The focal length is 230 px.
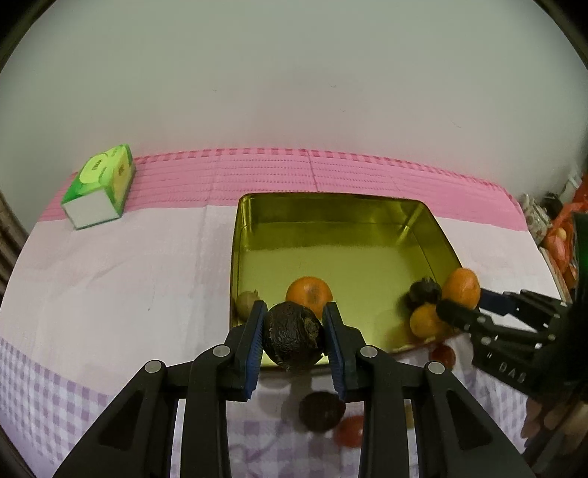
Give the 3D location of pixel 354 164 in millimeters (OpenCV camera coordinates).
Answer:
(108, -136, 390)

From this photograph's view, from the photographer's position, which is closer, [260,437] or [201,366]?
[201,366]

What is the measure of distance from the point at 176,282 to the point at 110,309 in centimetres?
8.7

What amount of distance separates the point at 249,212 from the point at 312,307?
13.0 cm

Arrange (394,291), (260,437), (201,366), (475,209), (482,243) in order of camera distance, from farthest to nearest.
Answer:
(475,209) → (482,243) → (394,291) → (260,437) → (201,366)

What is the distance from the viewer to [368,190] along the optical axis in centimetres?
34.7

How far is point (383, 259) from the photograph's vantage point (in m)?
0.258

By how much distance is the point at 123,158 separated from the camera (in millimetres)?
277

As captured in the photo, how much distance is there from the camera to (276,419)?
0.463ft

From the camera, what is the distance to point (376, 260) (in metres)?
0.256

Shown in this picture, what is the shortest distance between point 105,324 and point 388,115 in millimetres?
522

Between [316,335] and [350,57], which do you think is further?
[350,57]

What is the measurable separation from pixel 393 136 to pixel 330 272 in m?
0.316

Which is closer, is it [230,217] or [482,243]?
[230,217]

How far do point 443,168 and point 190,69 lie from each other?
0.548m

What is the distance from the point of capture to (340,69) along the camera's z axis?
0.961 ft

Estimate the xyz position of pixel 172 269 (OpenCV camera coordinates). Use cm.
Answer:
(-13.1, 3.2, 22.2)

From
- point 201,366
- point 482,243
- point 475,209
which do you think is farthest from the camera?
point 475,209

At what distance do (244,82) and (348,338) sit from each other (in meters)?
0.377

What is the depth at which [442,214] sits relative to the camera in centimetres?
33.5

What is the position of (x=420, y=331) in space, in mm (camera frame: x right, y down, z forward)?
(120, 86, 181)

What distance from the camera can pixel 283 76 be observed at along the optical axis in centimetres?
30.0

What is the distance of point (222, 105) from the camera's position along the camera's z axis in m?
0.325
